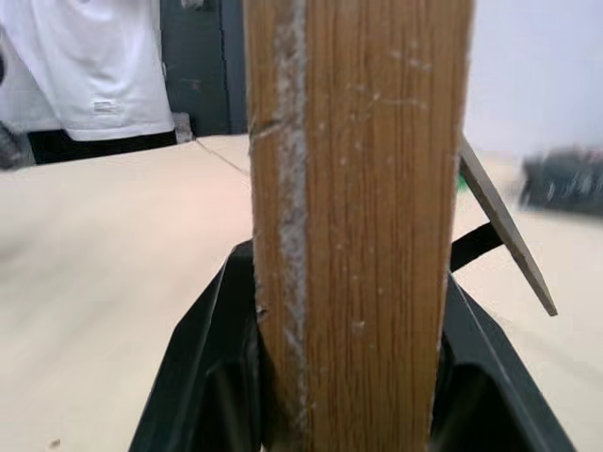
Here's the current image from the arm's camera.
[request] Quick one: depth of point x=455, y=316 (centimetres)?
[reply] 6.4 cm
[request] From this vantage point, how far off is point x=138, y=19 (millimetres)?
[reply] 925 mm
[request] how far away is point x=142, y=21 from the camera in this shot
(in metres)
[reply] 0.927 m
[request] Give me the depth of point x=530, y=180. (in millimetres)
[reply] 445 mm
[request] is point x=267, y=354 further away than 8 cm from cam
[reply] no
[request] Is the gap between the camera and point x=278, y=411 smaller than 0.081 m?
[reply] yes
